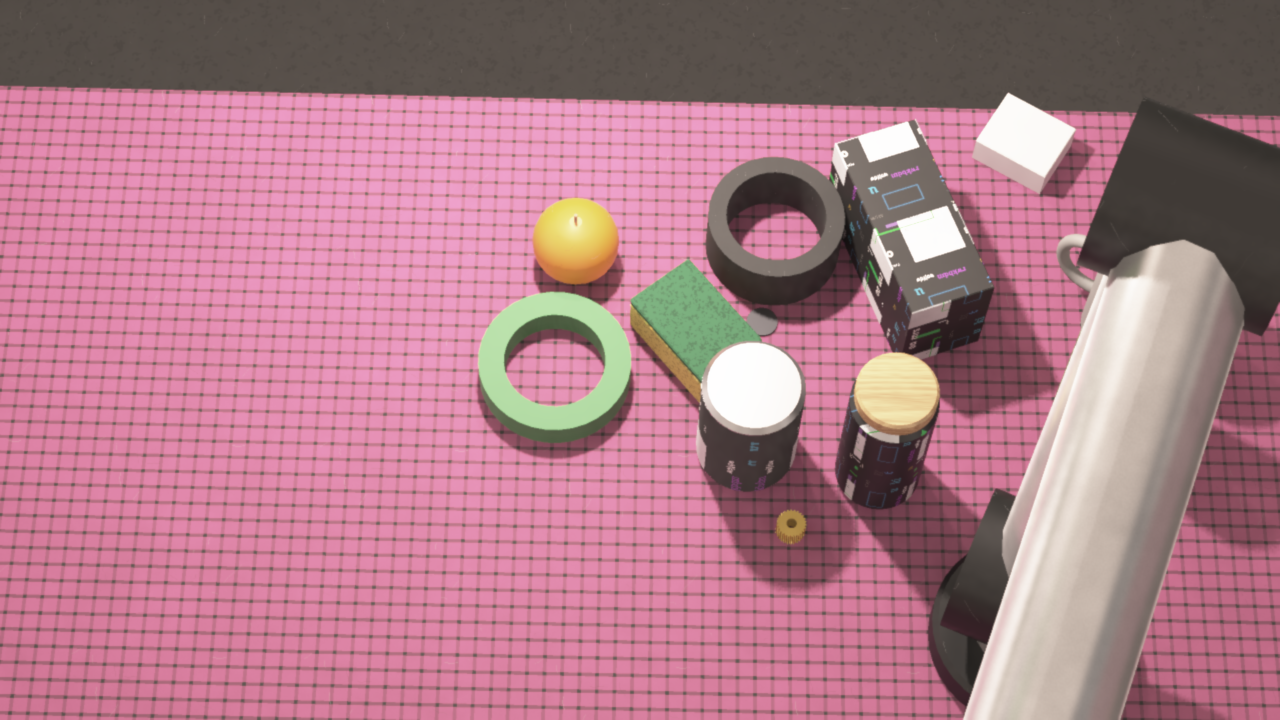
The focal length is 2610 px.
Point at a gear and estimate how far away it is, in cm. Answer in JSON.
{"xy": [790, 532], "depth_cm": 189.6}
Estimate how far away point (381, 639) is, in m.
1.870
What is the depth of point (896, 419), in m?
1.793
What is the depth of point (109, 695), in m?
1.848
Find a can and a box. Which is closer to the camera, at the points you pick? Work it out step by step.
Can: at (750, 415), depth: about 183.2 cm
Box: at (1023, 143), depth: about 202.9 cm
Compare the depths: 183.2 < 202.9
Answer: can
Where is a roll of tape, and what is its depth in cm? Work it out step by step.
Location: (779, 189)
Edges: (767, 304), (782, 157)
Apparent size = sqrt((782 - 767)^2 + (304 - 157)^2) = 148 px
Physical size: about 11.3 cm
Depth = focal length * physical size / apparent size = 2610 * 11.3 / 148 = 199.3 cm
